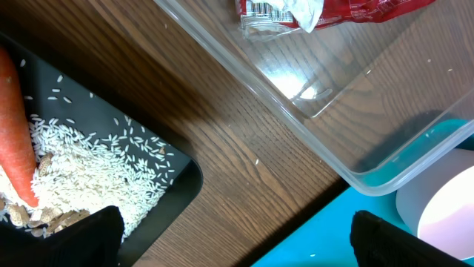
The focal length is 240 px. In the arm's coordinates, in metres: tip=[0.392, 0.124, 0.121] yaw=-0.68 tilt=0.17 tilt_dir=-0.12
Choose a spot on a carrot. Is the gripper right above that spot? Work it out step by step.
Carrot: at (17, 153)
Spot straight below the gripper: (216, 122)
Gap right in the picture ≈ -0.148 m
Gap up in the picture ≈ -0.012 m
Picture right, in the arm's axes = (cos(yaw), sin(yaw)) = (cos(-0.68), sin(-0.68)) = (0.778, -0.629)
Picture up, in the arm's axes = (-sin(yaw), cos(yaw)) = (0.629, 0.778)
Move = gap right · picture right + gap up · picture up = -0.148 · (0.778, -0.629) + (-0.012) · (0.629, 0.778) = (-0.123, 0.084) m
New position = tip + move = (0.392, 0.124) + (-0.123, 0.084) = (0.269, 0.208) m
Distance to move = √((-0.123)² + 0.084²) = 0.149 m
Lined up (within 0.02 m)? 0.149 ≥ 0.02, so no
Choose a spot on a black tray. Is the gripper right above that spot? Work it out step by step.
Black tray: at (92, 113)
Spot straight below the gripper: (216, 122)
Gap right in the picture ≈ -0.098 m
Gap up in the picture ≈ 0.012 m
Picture right, in the arm's axes = (cos(yaw), sin(yaw)) = (cos(-0.68), sin(-0.68)) = (0.778, -0.629)
Picture up, in the arm's axes = (-sin(yaw), cos(yaw)) = (0.629, 0.778)
Move = gap right · picture right + gap up · picture up = -0.098 · (0.778, -0.629) + 0.012 · (0.629, 0.778) = (-0.069, 0.071) m
New position = tip + move = (0.392, 0.124) + (-0.069, 0.071) = (0.323, 0.195) m
Distance to move = √((-0.069)² + 0.071²) = 0.099 m
Lined up (within 0.02 m)? 0.099 ≥ 0.02, so no
